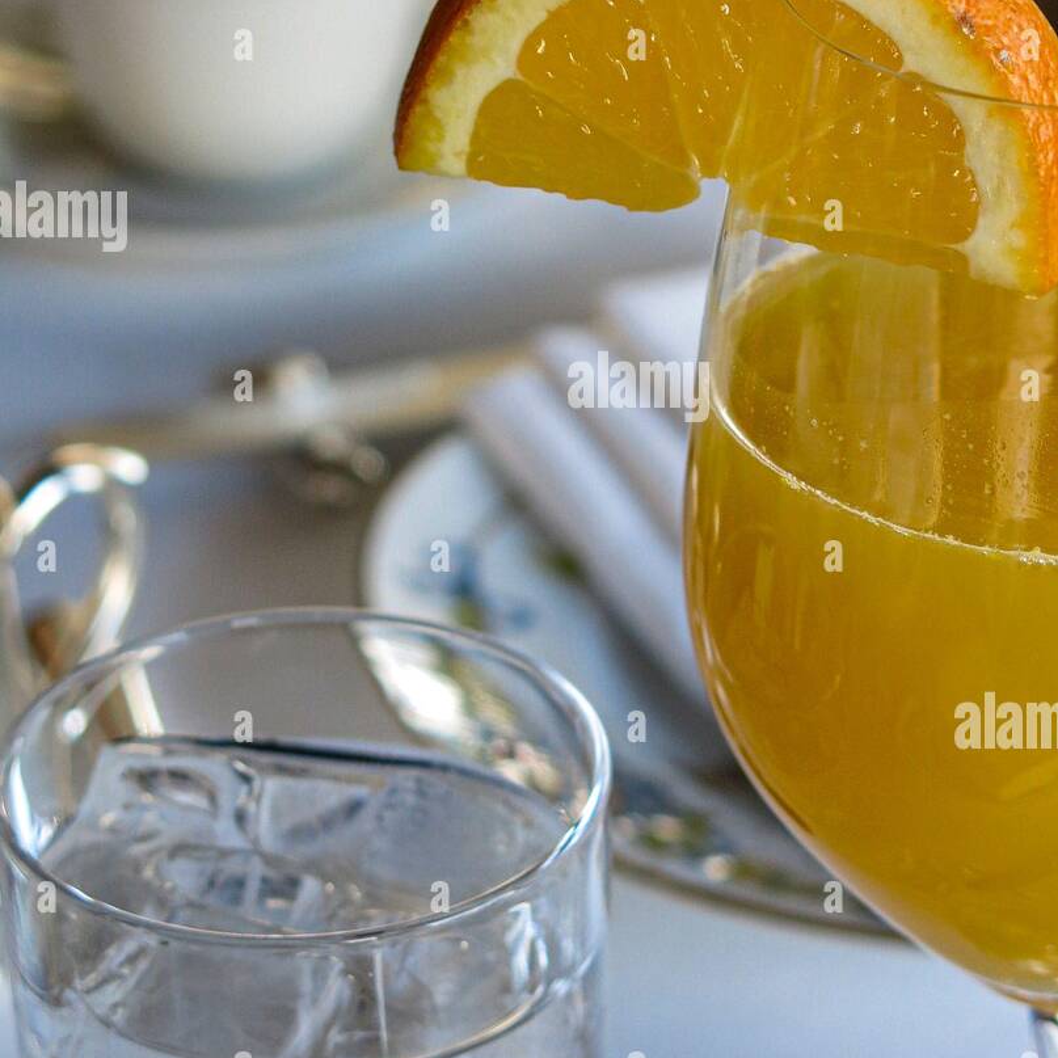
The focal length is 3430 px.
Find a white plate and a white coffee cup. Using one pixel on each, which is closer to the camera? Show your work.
White plate: pixel (582, 644), depth ~ 56.1 cm
White coffee cup: pixel (236, 17), depth ~ 67.0 cm
Compare the depths: 56.1 < 67.0
Closer to the camera: white plate
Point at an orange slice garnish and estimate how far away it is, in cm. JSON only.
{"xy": [763, 63], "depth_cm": 43.0}
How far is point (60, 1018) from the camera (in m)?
0.424
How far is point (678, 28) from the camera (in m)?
0.433
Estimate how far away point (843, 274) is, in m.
0.438
